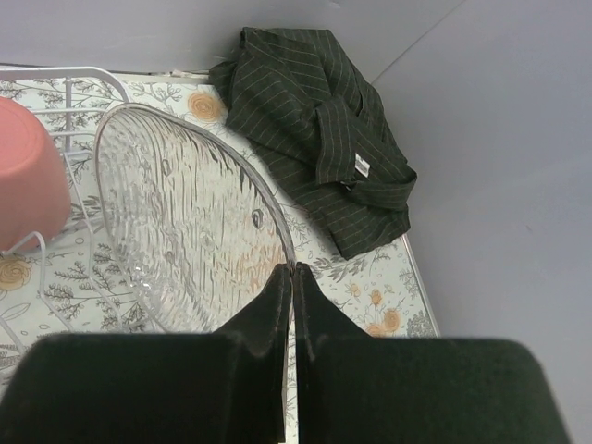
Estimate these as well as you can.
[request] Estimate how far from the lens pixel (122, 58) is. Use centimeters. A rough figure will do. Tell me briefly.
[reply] About 39 cm.
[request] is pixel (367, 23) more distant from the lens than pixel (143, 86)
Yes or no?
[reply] yes
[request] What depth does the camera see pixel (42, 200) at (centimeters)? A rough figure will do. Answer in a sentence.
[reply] It's about 23 cm away.
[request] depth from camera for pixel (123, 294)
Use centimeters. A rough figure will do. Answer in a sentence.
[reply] It's about 33 cm away.
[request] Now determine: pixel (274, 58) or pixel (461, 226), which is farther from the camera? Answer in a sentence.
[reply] Pixel (461, 226) sits farther back.
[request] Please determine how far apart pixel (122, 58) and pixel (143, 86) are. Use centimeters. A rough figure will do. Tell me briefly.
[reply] Estimated: 4 cm.
